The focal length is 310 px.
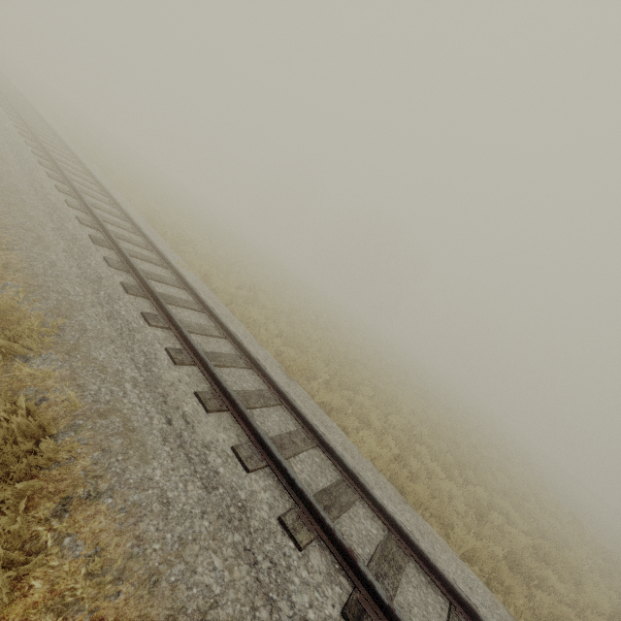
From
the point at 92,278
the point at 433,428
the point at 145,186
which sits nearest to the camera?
the point at 92,278

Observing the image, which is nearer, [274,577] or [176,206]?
[274,577]

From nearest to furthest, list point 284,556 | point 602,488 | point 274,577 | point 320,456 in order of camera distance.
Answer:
point 274,577
point 284,556
point 320,456
point 602,488

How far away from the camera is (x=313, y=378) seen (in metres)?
10.6

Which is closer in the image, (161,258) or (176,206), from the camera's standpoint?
(161,258)

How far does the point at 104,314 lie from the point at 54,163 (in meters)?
8.94

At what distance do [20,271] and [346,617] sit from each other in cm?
668

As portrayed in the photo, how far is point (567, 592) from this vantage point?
831cm

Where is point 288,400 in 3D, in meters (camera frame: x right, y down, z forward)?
(-0.44, 1.80, 6.23)

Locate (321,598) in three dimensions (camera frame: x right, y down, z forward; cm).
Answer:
(12, 299, 323)

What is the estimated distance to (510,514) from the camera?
10312mm

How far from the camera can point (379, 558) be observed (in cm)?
420

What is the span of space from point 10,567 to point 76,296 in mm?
4017

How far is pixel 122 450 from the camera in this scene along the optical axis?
11.2 ft

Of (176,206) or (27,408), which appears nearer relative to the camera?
(27,408)

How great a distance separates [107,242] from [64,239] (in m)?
0.96

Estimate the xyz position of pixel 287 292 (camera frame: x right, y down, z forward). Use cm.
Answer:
(-161, -127, 2189)

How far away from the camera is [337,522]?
4.36 m

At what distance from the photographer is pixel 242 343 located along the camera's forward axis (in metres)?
7.16

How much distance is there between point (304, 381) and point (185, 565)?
6.49 meters

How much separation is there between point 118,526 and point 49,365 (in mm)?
2294

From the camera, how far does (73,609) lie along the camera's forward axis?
240 centimetres
